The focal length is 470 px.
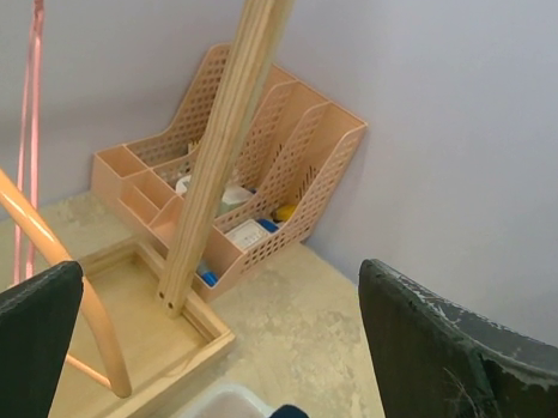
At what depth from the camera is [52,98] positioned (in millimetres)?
683

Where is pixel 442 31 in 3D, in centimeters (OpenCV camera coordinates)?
(24.9, -27.1, 71.8)

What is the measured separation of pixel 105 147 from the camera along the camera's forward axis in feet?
2.742

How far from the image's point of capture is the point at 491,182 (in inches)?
29.63

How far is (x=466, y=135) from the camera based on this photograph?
75.0 cm

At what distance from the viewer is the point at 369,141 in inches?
33.54

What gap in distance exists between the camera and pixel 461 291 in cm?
84.6

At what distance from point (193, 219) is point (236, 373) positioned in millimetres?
246

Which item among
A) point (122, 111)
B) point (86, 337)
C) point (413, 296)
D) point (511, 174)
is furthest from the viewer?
point (122, 111)

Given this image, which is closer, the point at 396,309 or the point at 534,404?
the point at 534,404

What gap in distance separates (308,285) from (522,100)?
0.462m

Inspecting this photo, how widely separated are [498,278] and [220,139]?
21.41 inches

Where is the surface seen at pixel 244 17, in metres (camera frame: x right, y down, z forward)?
(-0.034, -0.191, 0.456)

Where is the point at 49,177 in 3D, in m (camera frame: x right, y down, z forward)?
(-0.394, -0.053, 0.771)

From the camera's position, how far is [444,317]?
3.86 inches

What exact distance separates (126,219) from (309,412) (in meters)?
0.439

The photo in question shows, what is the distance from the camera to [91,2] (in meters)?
0.639

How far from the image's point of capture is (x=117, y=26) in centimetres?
70.0

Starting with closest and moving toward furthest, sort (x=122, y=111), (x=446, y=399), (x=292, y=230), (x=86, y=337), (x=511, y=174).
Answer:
(x=446, y=399), (x=86, y=337), (x=511, y=174), (x=122, y=111), (x=292, y=230)

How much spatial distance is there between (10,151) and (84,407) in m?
0.390

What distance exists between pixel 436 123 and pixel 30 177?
66.7cm

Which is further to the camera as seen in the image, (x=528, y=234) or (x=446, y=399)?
(x=528, y=234)

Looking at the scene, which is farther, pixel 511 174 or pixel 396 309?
pixel 511 174
